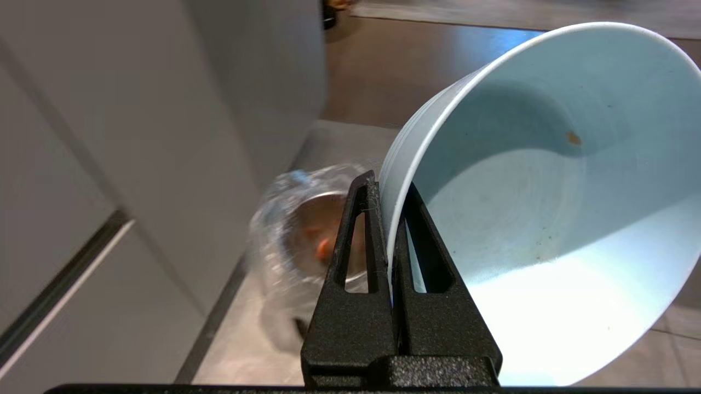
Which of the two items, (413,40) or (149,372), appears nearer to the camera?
(149,372)

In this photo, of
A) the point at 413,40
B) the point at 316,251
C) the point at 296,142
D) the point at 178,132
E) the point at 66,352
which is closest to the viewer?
the point at 66,352

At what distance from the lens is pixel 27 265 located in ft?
1.19

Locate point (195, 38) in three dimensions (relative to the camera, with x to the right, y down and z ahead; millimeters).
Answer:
(-235, -252, 544)

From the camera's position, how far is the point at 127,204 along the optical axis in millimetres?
476

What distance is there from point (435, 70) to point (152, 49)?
1.29 m

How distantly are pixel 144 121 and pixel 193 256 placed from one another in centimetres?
26.4

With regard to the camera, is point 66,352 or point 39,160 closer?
point 39,160

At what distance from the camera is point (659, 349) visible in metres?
0.75

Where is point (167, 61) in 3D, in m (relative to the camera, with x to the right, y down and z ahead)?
(-0.253, -0.199, 0.498)

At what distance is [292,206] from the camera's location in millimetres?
653

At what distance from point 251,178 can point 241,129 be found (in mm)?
123

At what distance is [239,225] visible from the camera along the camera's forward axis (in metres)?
0.79

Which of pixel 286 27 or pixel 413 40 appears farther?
pixel 413 40

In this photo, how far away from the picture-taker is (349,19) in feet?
6.12

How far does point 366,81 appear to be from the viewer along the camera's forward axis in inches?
58.03

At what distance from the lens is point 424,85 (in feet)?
4.79

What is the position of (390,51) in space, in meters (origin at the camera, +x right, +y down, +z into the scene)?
(0.192, -0.697, 1.643)

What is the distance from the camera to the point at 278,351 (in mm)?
770

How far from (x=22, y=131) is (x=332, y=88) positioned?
1192 millimetres

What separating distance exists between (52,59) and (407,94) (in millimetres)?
1216

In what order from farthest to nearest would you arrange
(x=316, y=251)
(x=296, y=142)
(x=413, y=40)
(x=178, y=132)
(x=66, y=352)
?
(x=413, y=40)
(x=296, y=142)
(x=316, y=251)
(x=178, y=132)
(x=66, y=352)

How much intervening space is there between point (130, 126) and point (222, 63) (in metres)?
0.23
